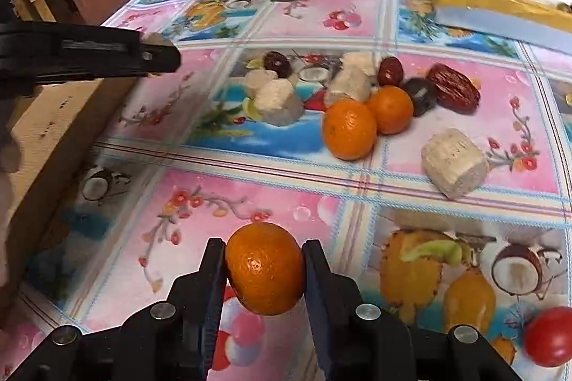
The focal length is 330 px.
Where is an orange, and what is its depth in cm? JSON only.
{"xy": [266, 275], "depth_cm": 10.4}
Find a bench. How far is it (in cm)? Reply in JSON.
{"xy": [453, 221], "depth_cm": 15.9}
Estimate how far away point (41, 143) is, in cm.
30.2
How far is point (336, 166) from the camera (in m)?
0.203
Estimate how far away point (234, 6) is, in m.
0.402
